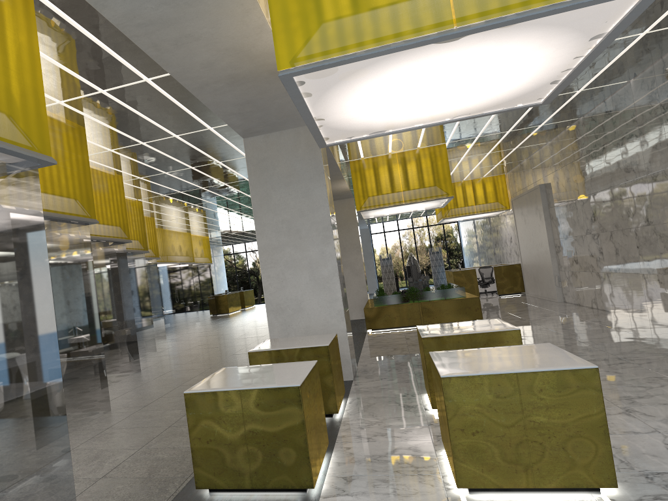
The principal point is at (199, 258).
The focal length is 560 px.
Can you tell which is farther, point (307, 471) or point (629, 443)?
point (629, 443)

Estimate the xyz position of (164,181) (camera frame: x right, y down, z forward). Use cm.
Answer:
(-112, -257, 1854)

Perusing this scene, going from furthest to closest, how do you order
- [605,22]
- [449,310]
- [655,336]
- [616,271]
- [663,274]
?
[449,310] > [616,271] > [663,274] > [655,336] > [605,22]

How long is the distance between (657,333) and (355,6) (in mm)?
12125

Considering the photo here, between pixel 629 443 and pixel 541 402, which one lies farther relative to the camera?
pixel 629 443

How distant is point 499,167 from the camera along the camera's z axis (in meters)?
24.9

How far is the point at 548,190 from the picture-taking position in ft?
69.0

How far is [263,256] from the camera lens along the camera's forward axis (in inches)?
472

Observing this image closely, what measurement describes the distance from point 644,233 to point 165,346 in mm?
16129

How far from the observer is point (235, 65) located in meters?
8.00

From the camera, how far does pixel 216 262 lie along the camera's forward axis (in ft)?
166

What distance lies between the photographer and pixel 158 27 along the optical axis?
6.55 metres

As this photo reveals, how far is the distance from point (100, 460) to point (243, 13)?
621cm

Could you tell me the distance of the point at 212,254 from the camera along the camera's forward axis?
49.8 metres

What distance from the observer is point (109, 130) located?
12110 millimetres

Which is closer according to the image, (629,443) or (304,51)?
(304,51)

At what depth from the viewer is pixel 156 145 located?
13.9 m

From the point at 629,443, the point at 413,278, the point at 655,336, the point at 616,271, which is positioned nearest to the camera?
the point at 629,443

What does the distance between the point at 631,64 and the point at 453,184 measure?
53.1ft

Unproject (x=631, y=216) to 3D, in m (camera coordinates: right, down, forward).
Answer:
(11.20, -1.10, 14.39)

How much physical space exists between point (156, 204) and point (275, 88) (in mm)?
14462

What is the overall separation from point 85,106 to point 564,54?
24.9 feet

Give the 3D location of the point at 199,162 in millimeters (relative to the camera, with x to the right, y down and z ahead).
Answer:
(46, -2834, 16286)
